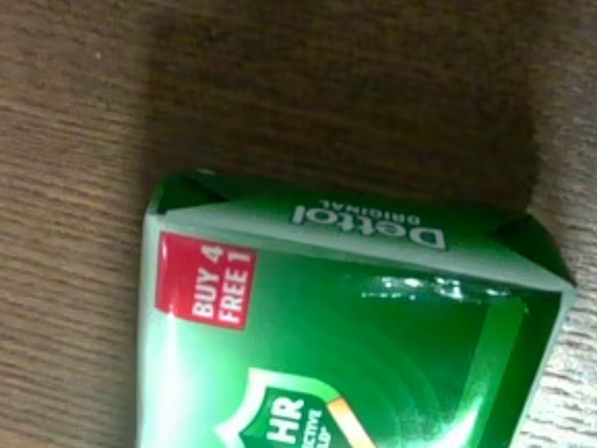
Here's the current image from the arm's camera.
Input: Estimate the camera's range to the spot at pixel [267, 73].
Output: Estimated at 10.2 cm.
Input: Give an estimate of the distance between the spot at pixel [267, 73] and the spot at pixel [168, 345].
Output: approx 4.3 cm
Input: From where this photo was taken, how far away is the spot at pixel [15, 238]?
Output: Roughly 11.3 cm from the viewpoint.
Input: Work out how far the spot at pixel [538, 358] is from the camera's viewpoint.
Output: Estimated at 8.9 cm.
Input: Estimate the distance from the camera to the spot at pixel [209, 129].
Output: The depth is 10.5 cm.
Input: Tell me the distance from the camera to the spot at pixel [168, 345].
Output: It's 8.9 cm away.
